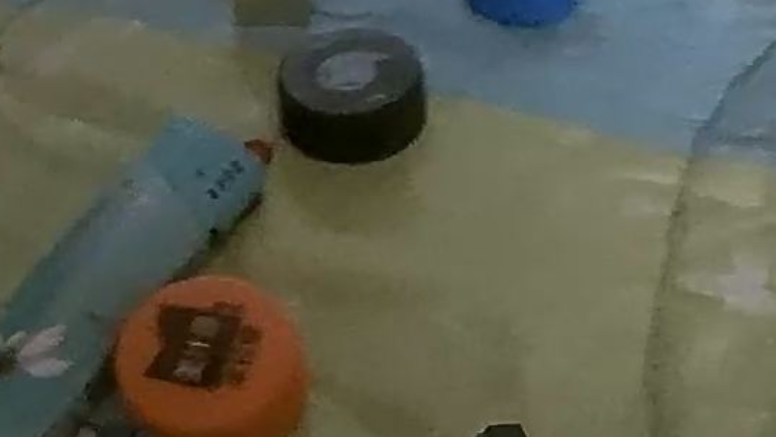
Considering the gripper fingers open to 5.1 cm, is the black cap at [354, 82] too wide to fit between them?
(A) No (B) Yes
=> (A) No
Which way along the image's horizontal axis does the orange lid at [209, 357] need to go to meet the black cap at [354, 82]? Select left or right.
(A) right (B) left
=> (A) right
The black cap at [354, 82] is the goal: which vertical direction on screen gets the orange lid there?
(A) down (B) up
=> (B) up
